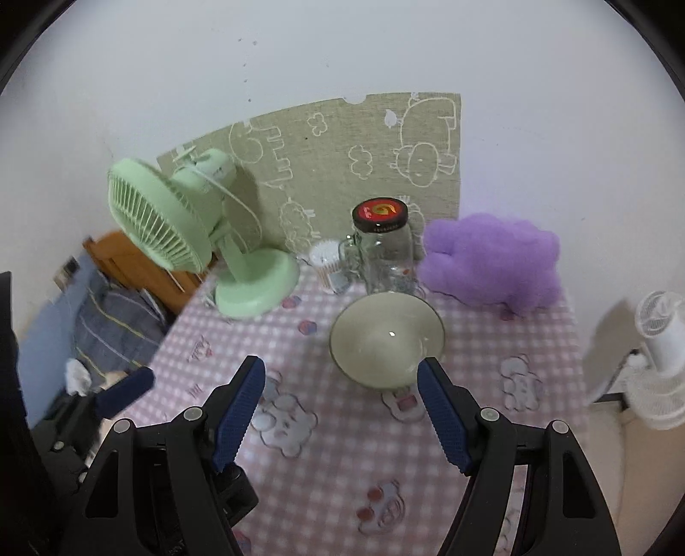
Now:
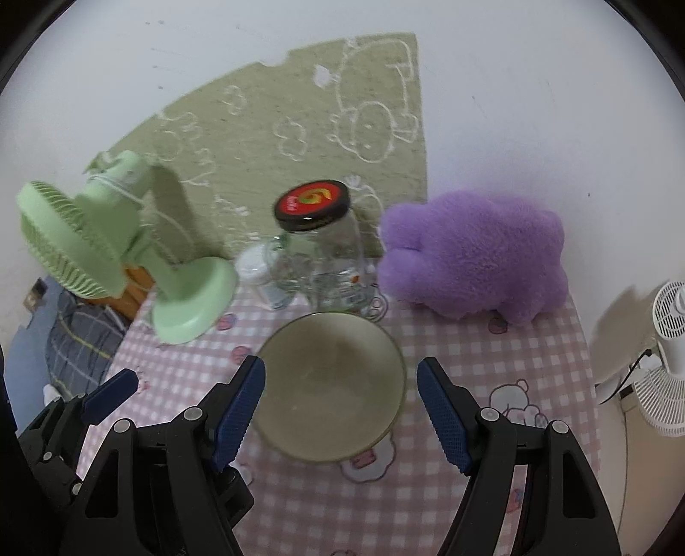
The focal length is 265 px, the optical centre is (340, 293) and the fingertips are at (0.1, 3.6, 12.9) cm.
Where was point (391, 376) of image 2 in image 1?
[434, 338]
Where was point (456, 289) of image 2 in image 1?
[476, 285]
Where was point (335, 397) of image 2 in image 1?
[390, 355]
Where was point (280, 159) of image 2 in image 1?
[349, 176]
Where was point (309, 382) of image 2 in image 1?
[371, 343]
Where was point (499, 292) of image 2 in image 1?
[508, 289]
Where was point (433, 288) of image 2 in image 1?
[460, 283]
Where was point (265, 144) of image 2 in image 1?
[338, 163]
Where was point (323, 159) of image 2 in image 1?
[383, 180]
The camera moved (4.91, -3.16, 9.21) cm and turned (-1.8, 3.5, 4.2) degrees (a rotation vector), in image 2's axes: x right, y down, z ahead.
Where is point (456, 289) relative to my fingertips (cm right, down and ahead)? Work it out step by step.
In image 1: (476, 285)
Lens distortion: too large to triangulate
Estimated depth ~ 24.2 cm
Right of the camera ~ 11.4 cm
Down from the camera ~ -0.3 cm
From the fingertips = (right, down, depth) - fingertips = (11.4, -0.3, 24.2) - (0.1, 3.6, 12.9) = (11.3, -3.9, 11.3) cm
Between the fingers? no
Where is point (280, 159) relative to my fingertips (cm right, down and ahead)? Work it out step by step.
In image 1: (349, 176)
Lens distortion: too large to triangulate
Estimated depth ~ 27.8 cm
Right of the camera ~ -7.1 cm
Down from the camera ~ -15.8 cm
From the fingertips = (right, down, depth) - fingertips = (-7.1, -15.8, 27.8) - (0.1, 3.6, 12.9) = (-7.2, -19.4, 14.9) cm
Between the fingers? no
